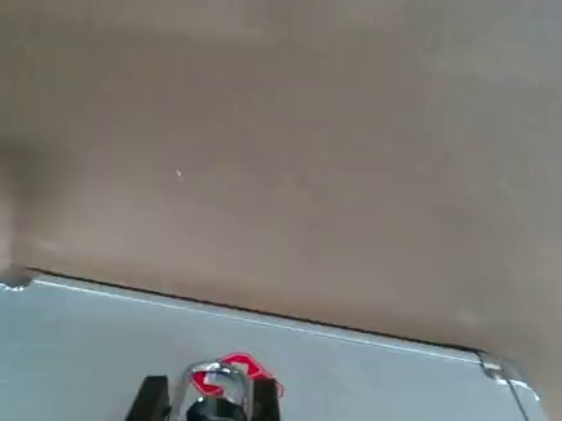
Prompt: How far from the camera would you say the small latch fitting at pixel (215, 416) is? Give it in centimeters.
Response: around 12.8 cm

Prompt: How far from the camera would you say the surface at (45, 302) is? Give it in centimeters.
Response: around 21.5 cm

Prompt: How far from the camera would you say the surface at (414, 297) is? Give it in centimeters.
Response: around 23.4 cm

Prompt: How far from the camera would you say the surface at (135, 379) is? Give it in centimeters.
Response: around 18.3 cm

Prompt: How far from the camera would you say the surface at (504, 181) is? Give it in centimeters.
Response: around 21.0 cm

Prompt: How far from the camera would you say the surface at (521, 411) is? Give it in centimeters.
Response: around 20.8 cm

